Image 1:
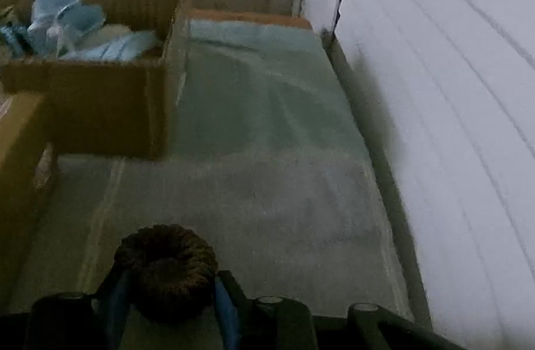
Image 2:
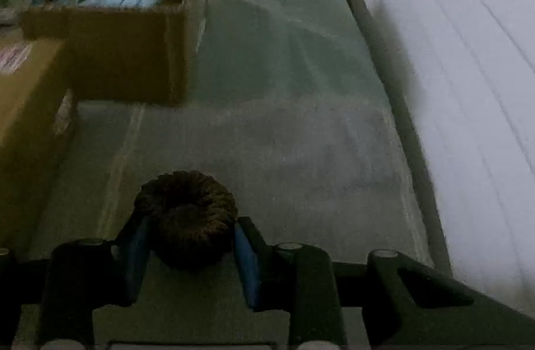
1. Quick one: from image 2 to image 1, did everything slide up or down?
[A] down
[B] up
[A] down
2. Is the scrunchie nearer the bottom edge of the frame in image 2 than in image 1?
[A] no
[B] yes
[A] no
